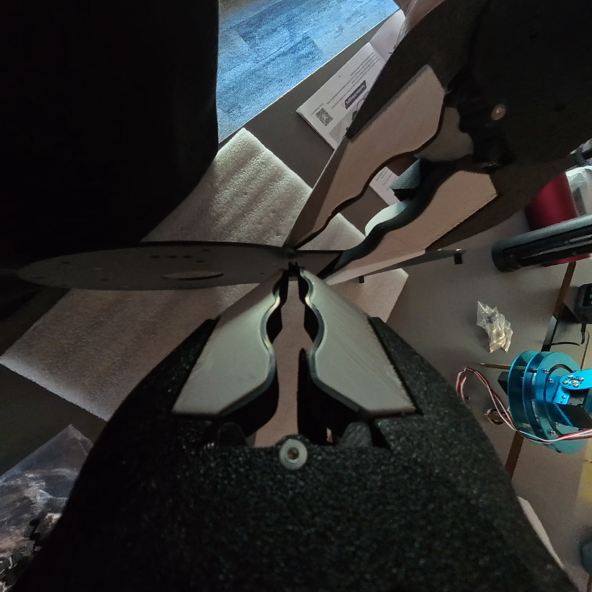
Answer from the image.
Depth comparison of the spot at [98, 424] and the spot at [590, 441]: the farther is the spot at [590, 441].
When the spot at [546, 470] and the spot at [205, 63] are compared by distance to the camera, the closer is the spot at [205, 63].
The spot at [405, 221] lies at roughly 12.9 centimeters from the camera.
The range from the camera to the spot at [248, 187] is 28.0 centimeters.
The camera sees the spot at [219, 385] at a depth of 7.0 centimeters.
